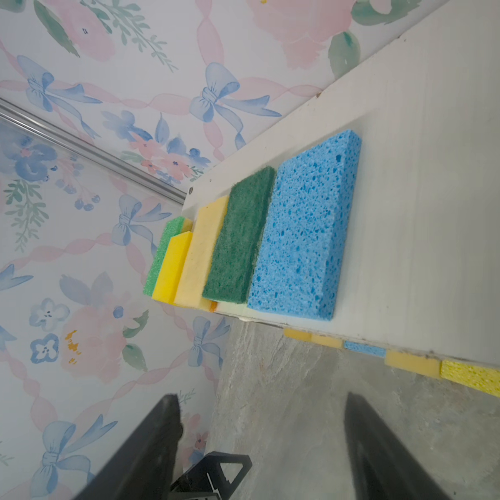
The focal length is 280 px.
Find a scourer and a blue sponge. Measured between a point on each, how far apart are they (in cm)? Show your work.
Scourer: pixel (231, 266), depth ≈ 25.0 cm
Blue sponge: pixel (297, 269), depth ≈ 18.9 cm
Gap across the image ≈ 5.1 cm
Depth gap = 25.0 - 18.9 = 6.1 cm
Total distance = sqrt(gap across the image^2 + depth gap^2) = sqrt(5.1^2 + 6.1^2) = 8.0 cm
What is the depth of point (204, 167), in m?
0.758
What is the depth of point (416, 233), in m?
0.142
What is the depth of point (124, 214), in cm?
81.1
